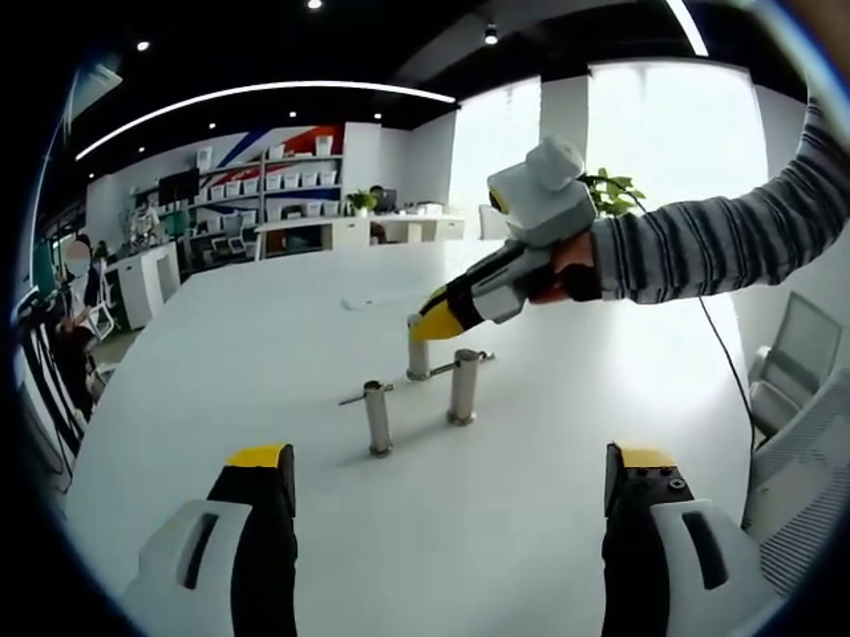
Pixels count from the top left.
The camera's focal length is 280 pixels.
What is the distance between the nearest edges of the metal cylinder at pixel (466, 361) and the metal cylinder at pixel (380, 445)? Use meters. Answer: 0.056 metres.
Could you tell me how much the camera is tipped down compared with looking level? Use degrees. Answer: 24°.
